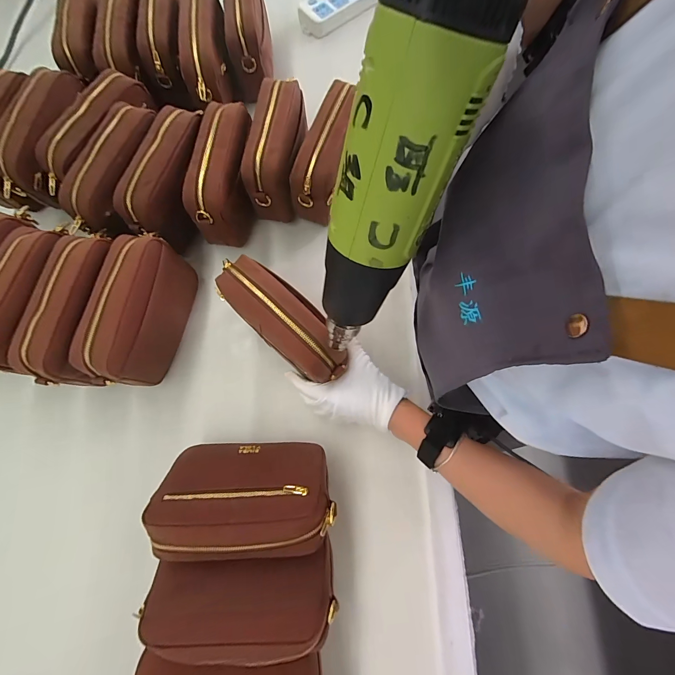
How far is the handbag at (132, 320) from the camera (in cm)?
46.2
